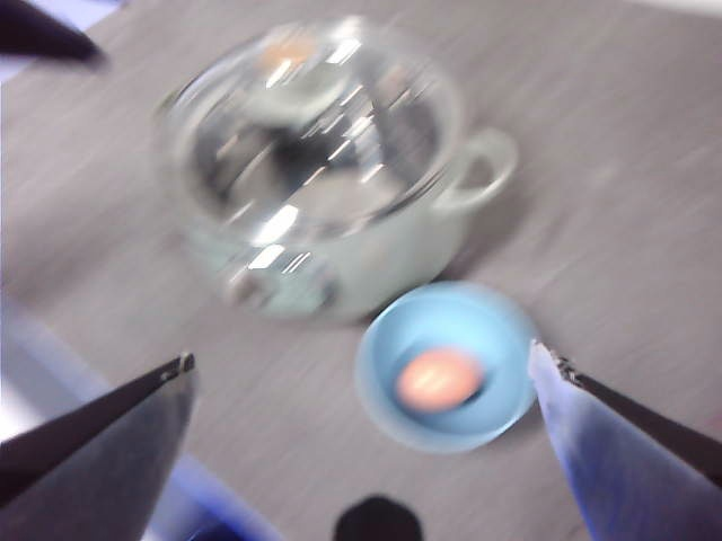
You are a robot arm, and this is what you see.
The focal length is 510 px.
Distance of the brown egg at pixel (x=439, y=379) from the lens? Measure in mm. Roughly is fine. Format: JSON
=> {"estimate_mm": 366}
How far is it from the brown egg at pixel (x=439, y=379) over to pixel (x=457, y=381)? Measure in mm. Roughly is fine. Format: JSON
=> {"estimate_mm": 13}
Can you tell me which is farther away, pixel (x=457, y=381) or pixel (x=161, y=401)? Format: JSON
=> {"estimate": "pixel (x=457, y=381)"}
